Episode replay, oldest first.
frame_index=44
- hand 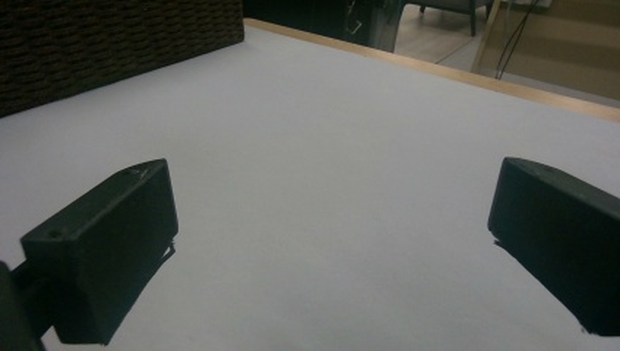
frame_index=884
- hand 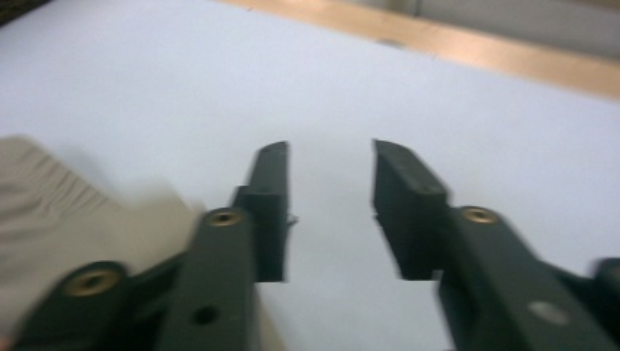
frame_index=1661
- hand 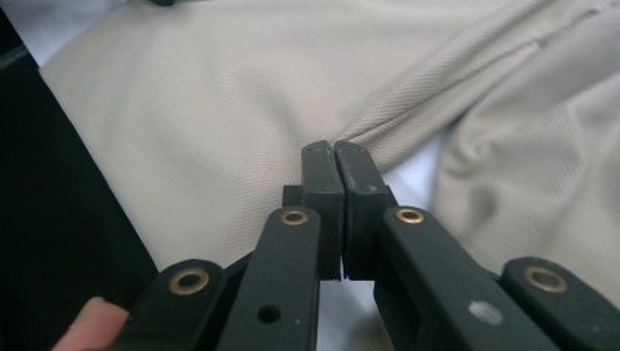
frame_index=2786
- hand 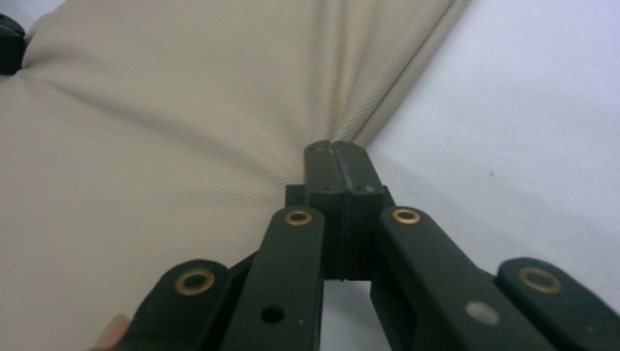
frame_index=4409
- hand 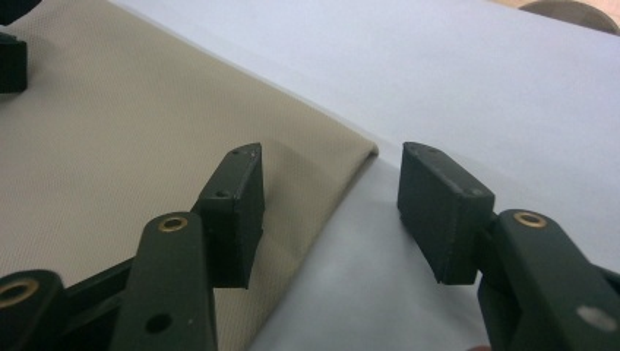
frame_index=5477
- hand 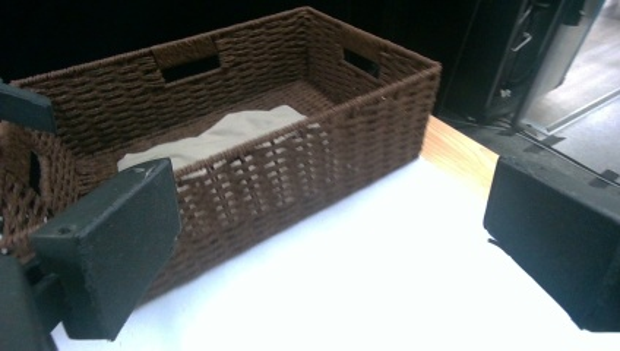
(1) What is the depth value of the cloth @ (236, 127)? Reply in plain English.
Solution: Looks like 424 mm.
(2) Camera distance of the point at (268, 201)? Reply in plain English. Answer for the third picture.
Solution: That's 114 mm.
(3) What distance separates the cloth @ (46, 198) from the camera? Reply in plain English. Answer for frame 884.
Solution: About 198 mm from the camera.
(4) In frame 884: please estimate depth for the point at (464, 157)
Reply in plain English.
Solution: About 233 mm.
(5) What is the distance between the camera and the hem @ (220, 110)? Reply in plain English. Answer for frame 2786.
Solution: 127 mm, roughly.
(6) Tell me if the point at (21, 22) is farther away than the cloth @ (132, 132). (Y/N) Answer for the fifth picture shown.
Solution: Y
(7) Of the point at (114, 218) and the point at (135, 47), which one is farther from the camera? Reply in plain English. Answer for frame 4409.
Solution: The point at (135, 47) sits farther back.
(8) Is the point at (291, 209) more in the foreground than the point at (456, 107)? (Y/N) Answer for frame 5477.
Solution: Y
